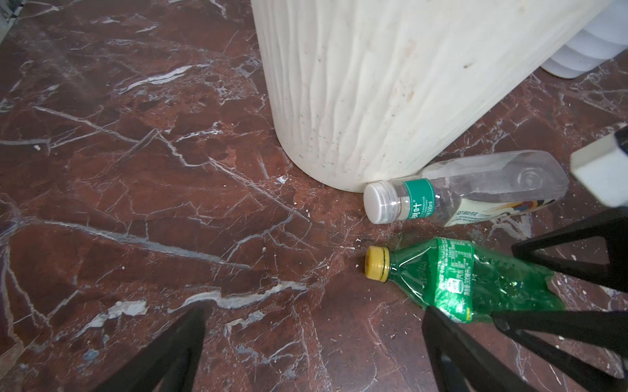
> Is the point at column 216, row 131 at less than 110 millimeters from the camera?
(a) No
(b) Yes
a
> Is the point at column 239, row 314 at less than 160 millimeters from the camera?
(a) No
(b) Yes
a
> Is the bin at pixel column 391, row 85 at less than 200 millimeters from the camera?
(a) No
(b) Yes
b
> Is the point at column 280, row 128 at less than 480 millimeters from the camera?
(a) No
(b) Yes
b
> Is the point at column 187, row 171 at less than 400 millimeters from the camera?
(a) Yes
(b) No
a
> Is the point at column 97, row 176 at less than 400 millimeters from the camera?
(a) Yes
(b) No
a
